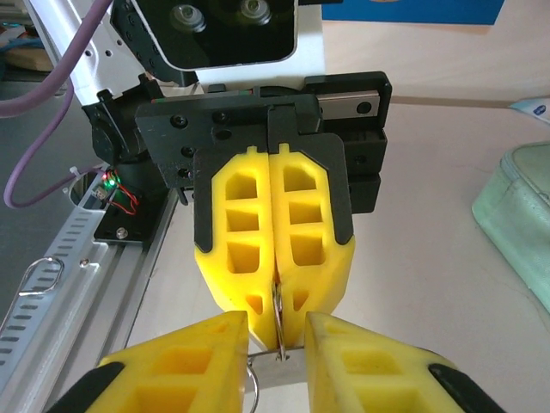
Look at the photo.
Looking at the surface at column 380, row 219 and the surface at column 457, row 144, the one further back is the surface at column 457, row 144.
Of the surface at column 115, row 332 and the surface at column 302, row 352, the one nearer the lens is the surface at column 302, row 352.
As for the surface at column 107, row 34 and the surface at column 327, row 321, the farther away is the surface at column 107, row 34.
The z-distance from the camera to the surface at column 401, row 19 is 58.0 cm.
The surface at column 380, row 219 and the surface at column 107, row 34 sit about 36.3 cm from each other.
